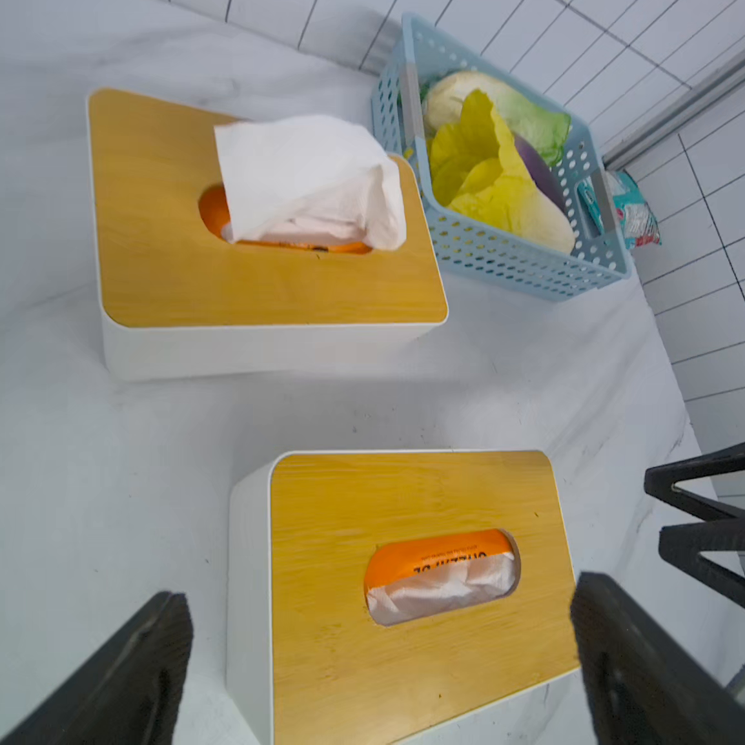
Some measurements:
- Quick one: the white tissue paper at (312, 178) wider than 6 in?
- no
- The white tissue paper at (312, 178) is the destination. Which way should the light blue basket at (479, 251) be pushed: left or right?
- left
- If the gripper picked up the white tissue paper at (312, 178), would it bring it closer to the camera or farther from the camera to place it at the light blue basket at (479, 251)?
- farther
